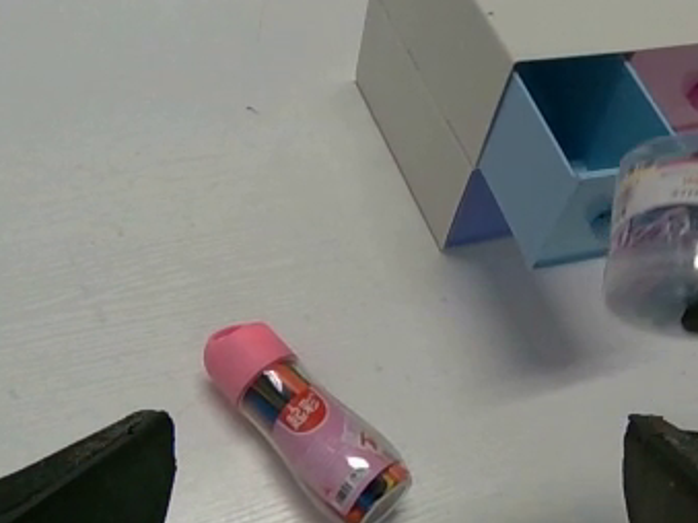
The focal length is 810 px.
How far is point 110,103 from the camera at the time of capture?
1.897 ft

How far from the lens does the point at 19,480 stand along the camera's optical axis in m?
0.109

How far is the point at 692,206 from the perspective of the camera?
24.9 centimetres

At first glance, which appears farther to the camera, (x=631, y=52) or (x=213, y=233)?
(x=213, y=233)

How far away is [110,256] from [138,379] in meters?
0.087

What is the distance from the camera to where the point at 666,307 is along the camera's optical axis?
10.14 inches

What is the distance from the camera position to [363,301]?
0.508m

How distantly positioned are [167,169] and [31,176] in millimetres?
82

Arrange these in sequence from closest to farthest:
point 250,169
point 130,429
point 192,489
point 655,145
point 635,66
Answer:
point 130,429 < point 655,145 < point 192,489 < point 635,66 < point 250,169

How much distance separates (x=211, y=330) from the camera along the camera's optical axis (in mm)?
481

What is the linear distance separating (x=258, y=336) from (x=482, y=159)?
16.2 centimetres

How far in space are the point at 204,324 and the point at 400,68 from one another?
0.694ft

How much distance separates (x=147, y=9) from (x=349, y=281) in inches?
11.03

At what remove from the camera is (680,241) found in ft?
0.811

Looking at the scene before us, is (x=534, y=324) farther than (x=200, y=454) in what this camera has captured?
Yes

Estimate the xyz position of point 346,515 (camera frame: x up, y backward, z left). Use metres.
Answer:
(-0.125, -0.390, 0.001)

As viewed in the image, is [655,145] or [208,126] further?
[208,126]

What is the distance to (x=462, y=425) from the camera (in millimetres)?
465

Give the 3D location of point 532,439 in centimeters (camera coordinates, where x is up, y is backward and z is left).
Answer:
(-10.6, -46.5, -10.9)

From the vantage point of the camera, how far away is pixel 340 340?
1.605ft

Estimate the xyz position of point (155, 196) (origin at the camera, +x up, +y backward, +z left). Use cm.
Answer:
(4.0, -53.5, 12.2)

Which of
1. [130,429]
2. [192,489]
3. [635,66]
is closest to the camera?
[130,429]

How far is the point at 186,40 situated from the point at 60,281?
0.751 feet
